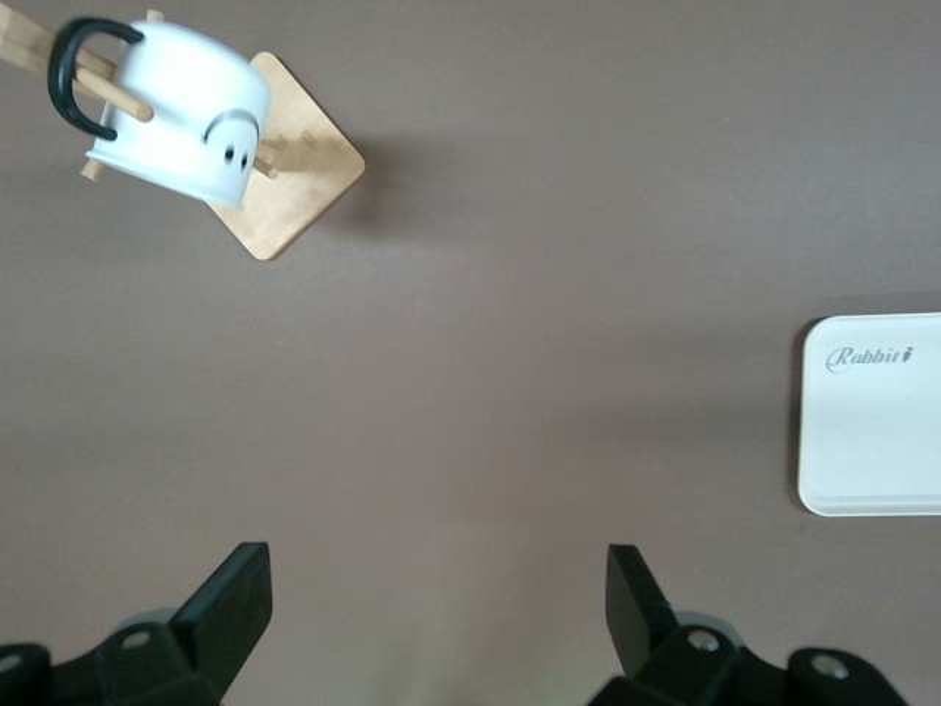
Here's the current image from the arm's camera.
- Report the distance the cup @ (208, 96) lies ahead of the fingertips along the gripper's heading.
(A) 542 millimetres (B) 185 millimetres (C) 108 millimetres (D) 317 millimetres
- B
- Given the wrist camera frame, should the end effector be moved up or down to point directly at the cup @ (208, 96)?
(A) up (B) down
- A
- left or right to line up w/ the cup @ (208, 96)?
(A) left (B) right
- A
